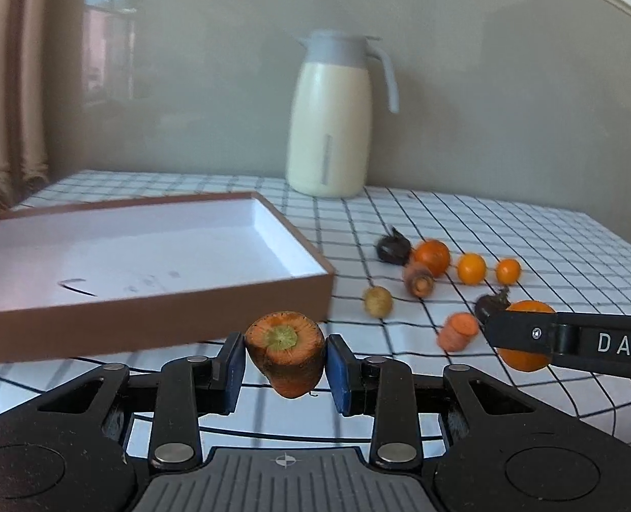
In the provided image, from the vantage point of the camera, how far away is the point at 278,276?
0.368 meters

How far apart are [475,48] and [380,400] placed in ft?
2.470

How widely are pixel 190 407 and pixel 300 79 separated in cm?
58.0

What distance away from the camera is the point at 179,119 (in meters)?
0.654

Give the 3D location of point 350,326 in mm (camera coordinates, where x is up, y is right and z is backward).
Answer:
(-59, 29, -311)

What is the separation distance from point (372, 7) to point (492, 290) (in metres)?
0.534

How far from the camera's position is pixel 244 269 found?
0.371 meters

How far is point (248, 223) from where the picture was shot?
18.41 inches

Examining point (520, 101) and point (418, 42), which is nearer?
point (418, 42)

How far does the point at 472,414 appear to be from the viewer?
73 millimetres

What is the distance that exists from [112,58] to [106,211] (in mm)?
422

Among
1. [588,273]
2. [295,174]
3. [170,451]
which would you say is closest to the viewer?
[170,451]

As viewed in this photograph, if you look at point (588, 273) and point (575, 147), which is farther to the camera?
point (575, 147)

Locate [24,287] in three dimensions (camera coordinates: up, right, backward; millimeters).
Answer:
(-31, -274, -283)

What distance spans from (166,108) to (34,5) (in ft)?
1.221

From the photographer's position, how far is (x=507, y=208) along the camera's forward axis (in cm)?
69.3

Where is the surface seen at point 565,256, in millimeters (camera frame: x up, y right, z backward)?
(-2, 391, -500)

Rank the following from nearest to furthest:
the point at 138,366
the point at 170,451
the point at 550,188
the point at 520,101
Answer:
the point at 170,451 < the point at 138,366 < the point at 520,101 < the point at 550,188

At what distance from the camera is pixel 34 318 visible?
201 mm

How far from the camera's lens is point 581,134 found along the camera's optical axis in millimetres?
688

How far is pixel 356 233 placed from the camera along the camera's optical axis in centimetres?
49.7

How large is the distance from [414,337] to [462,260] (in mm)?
132

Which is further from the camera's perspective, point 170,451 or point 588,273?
point 588,273
